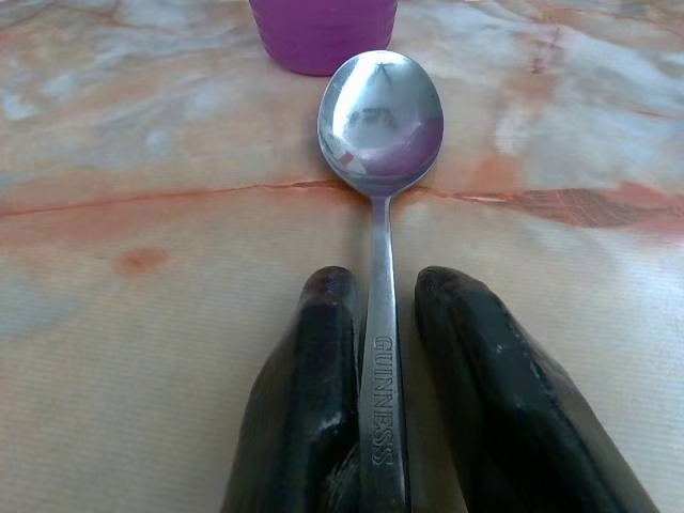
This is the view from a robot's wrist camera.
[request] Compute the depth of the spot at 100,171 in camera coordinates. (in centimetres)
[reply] 14.1 centimetres
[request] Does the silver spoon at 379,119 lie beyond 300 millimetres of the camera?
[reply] Nope
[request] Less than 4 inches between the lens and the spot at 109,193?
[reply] Nope
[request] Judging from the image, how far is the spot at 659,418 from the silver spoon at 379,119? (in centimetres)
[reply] 10.7 centimetres
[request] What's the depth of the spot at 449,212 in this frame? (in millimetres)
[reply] 123 millimetres
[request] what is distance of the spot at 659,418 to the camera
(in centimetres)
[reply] 8.7 centimetres
